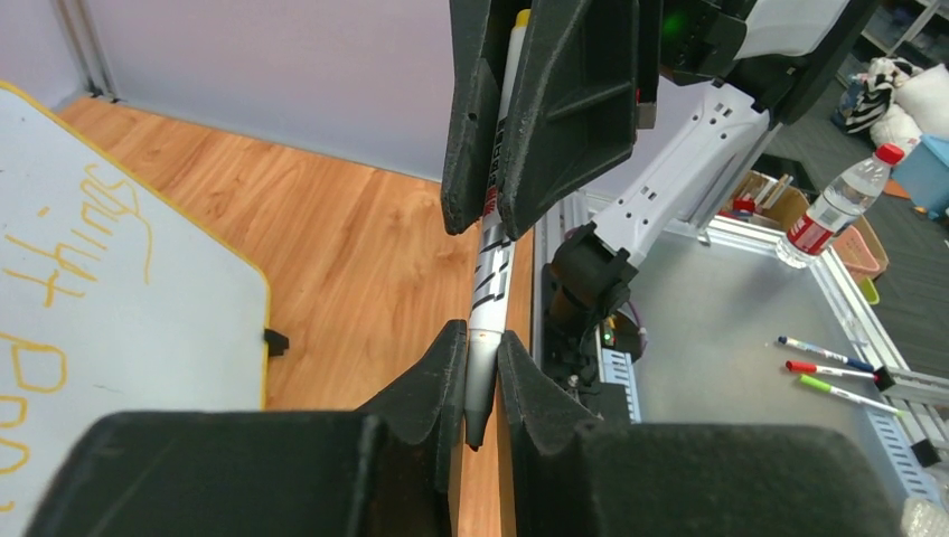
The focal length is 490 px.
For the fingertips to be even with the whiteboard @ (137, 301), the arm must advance 127 mm.
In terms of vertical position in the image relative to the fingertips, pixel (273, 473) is further down.
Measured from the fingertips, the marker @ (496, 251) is 35 mm away.
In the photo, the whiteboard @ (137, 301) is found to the left of the gripper.
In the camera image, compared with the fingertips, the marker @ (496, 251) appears higher.
